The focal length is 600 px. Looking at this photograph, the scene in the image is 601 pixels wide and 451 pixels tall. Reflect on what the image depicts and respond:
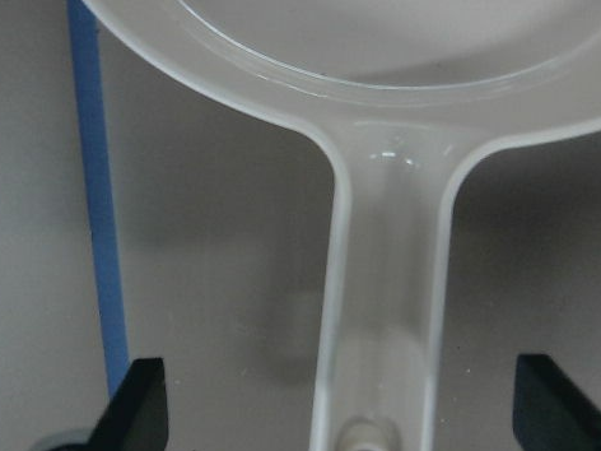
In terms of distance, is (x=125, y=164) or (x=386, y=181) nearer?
(x=386, y=181)

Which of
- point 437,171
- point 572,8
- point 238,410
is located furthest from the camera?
point 238,410

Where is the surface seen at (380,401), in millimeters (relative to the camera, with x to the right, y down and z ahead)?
(23, 50, 169)

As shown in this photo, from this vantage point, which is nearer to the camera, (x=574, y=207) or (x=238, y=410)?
(x=574, y=207)

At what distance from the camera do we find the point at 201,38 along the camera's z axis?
0.656ft

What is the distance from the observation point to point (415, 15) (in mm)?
203

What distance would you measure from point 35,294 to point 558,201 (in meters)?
0.204

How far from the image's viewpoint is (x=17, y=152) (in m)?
0.220

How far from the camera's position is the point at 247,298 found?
9.16 inches

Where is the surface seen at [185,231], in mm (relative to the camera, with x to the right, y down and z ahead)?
(-44, 2, 226)

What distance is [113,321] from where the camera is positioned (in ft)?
0.775

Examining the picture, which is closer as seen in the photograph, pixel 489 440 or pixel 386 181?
pixel 386 181

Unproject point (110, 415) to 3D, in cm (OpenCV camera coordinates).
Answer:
(-3.7, 3.7, 11.6)

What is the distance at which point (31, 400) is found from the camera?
245 mm

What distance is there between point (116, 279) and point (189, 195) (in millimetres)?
45

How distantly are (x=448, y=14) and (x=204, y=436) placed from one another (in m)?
0.189

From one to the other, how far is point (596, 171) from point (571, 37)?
4.9 cm

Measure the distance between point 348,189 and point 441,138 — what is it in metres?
0.030

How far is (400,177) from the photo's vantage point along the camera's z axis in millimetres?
165

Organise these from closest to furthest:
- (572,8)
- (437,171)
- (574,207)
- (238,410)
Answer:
1. (437,171)
2. (572,8)
3. (574,207)
4. (238,410)

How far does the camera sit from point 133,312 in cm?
23.5

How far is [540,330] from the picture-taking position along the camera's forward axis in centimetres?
23.4

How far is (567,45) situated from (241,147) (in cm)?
11.9
